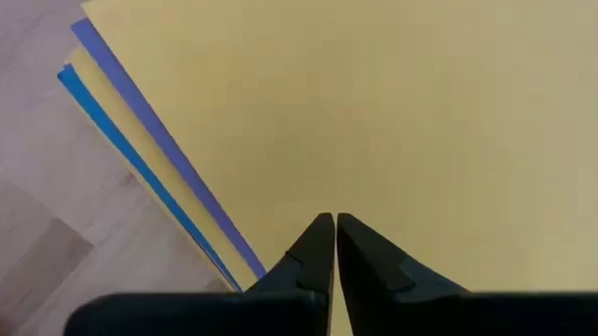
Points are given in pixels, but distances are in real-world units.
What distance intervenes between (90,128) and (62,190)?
0.090 feet

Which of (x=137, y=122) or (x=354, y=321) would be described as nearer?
(x=354, y=321)

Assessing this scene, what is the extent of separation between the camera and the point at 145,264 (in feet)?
0.442

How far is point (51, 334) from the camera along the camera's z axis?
13.5 centimetres

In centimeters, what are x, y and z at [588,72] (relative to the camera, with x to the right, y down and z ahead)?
(13.3, -4.4, 14.4)

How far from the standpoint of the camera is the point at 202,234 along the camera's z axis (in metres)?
0.140

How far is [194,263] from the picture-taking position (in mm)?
137

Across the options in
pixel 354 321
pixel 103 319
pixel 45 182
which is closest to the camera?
pixel 103 319

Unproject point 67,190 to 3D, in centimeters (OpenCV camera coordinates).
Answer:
(-9.2, 0.9, 13.0)

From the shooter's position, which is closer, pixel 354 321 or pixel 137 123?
pixel 354 321

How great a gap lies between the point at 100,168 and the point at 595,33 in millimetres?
219

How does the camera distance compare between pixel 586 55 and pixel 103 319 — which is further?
pixel 586 55

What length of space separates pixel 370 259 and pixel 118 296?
0.051 metres

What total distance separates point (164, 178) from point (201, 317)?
0.373 ft

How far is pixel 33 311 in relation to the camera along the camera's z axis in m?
0.134

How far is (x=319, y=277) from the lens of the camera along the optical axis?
0.203 ft

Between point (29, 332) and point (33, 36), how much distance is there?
0.119m

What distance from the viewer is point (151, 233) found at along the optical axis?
134mm

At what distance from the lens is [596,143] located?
148 mm

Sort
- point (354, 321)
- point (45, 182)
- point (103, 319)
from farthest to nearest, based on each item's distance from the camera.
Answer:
point (45, 182) → point (354, 321) → point (103, 319)

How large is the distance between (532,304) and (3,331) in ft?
0.612

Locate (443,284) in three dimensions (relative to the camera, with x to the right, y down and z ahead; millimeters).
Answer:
(27, 22, 60)

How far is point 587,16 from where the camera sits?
0.137 metres
